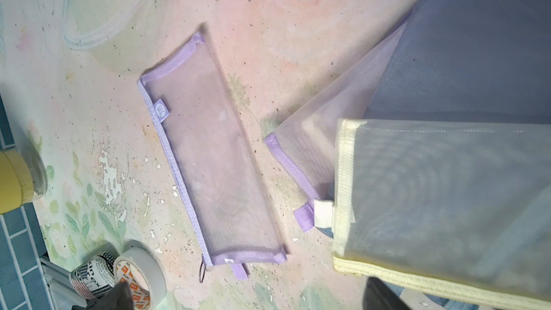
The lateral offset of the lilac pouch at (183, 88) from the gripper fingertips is 0.064 metres left.
